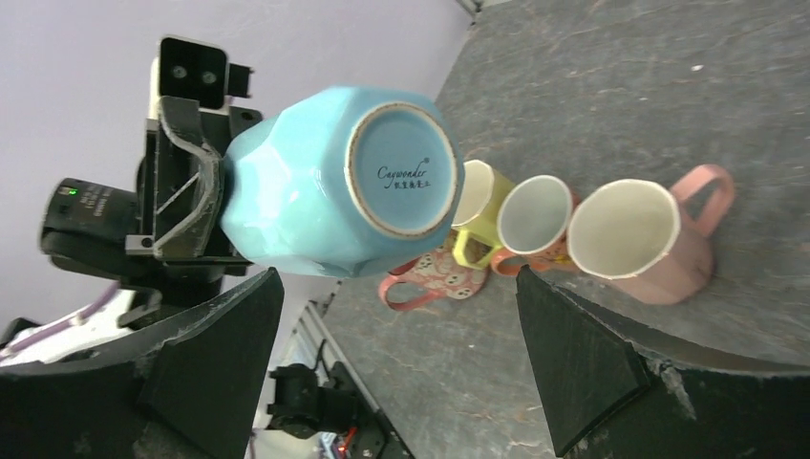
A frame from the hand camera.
Suppose an object were set at the exact midpoint of the peach-handled mug at x=639, y=246 and the yellow-handled mug at x=487, y=186. Would it show up right of the peach-handled mug at x=639, y=246 in the image?
No
After rotating the image a quarter turn to the left, would the peach-handled mug at x=639, y=246 sit above or below the light blue floral mug at x=347, y=166?
Above
Scanning the photo bottom row first and moving up, which gets encountered later, the light blue floral mug at x=347, y=166 or the pink mug at x=448, y=279?
The light blue floral mug
Is it correct to say that the light blue floral mug at x=347, y=166 sits farther from the camera than the peach-handled mug at x=639, y=246?
No
